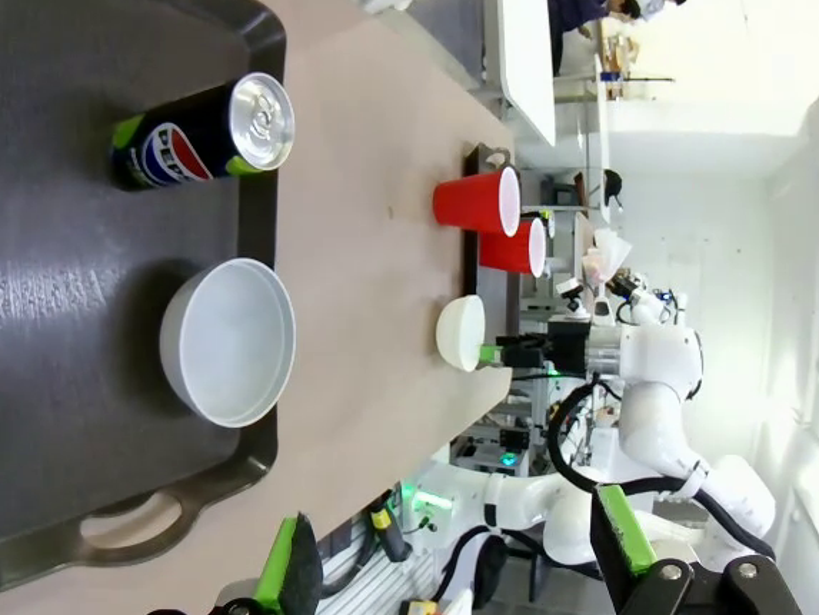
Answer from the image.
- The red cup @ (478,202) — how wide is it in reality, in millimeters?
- ~79 mm
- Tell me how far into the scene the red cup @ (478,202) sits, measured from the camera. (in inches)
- ~27.3 in
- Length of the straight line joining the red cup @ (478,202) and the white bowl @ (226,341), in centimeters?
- ~43.0 cm
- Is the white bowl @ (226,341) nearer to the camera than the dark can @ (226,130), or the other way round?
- the dark can
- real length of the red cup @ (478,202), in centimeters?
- ~12.4 cm
